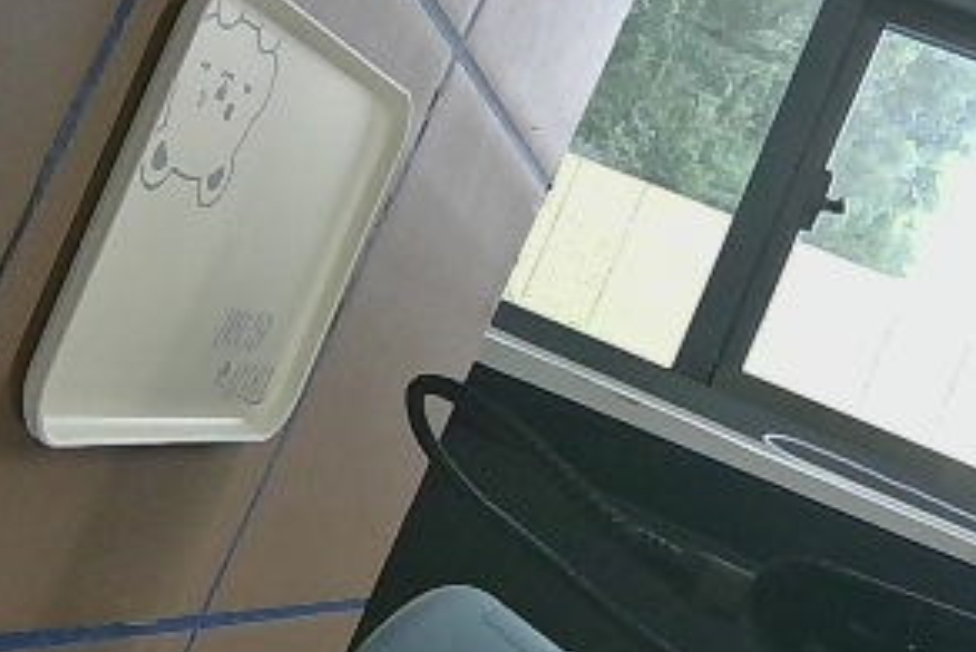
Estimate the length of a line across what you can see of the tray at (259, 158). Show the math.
Physical size ≈ 22.3 cm
Edges: (136, 442), (317, 21)
Apparent size = √((317 − 136)² + (442 − 21)²) = 458 px
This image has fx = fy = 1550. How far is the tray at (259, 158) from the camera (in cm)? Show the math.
Distance = focal length × physical size / apparent size = 1550 × 22.3 / 458 = 75.5 cm
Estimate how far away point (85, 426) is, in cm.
70.1
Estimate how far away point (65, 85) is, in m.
0.58
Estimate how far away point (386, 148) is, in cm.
93.0
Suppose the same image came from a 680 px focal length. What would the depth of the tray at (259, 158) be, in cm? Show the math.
Distance = focal length × physical size / apparent size = 680 × 22.3 / 458 = 33.1 cm
